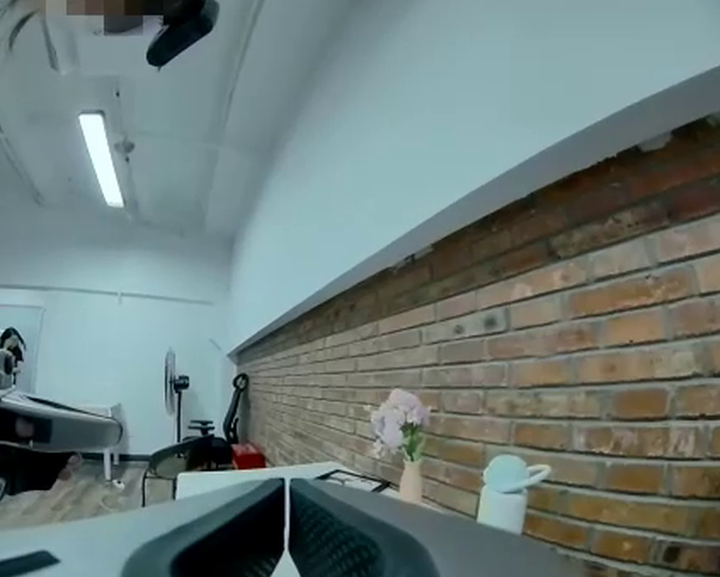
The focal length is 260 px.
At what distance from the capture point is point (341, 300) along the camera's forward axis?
3.624 feet

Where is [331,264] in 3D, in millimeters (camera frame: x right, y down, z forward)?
(-101, -87, 932)

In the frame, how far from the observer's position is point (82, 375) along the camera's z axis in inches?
65.66

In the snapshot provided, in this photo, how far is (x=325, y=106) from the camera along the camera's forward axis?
1.241 metres

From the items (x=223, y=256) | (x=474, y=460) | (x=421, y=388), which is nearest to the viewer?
(x=474, y=460)

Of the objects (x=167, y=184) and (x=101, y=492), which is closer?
(x=101, y=492)

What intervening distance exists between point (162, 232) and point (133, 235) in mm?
394

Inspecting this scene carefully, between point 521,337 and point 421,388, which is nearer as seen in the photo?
point 521,337

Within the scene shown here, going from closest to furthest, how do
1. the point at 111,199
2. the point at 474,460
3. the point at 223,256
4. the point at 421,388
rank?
the point at 474,460, the point at 421,388, the point at 111,199, the point at 223,256

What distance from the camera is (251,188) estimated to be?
99.47 inches

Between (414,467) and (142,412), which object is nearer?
(414,467)

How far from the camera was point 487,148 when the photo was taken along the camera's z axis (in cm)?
49.2

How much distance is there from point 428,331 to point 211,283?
302.7cm

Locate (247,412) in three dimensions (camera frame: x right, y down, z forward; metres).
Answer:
(-1.030, 1.162, 2.054)

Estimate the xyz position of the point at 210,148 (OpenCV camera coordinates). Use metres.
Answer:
(-1.280, -1.355, 2.028)

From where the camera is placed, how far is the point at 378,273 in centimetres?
93.9

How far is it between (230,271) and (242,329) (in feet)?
4.624

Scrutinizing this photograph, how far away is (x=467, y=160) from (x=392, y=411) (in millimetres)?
548

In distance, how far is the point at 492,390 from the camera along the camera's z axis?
52.3cm

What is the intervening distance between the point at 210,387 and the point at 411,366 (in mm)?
2675

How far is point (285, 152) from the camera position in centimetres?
176.8

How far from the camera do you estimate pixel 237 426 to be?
2.066 m

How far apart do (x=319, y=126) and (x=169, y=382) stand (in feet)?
8.424
